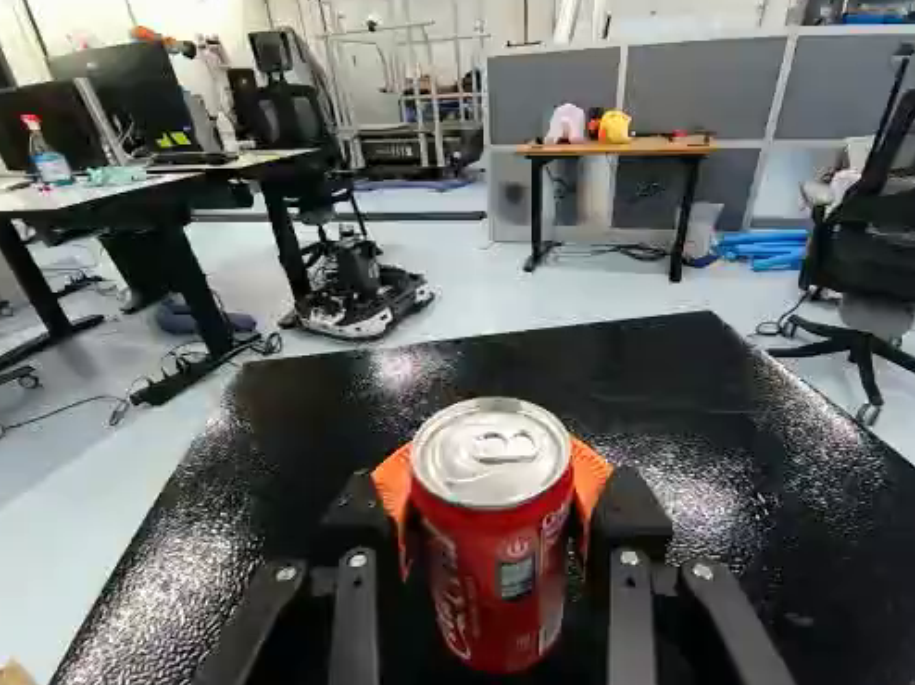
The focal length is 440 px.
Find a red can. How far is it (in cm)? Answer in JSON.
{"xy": [491, 460], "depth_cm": 15.0}
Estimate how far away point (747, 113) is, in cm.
249.7
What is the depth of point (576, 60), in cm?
251.3
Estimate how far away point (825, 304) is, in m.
2.22
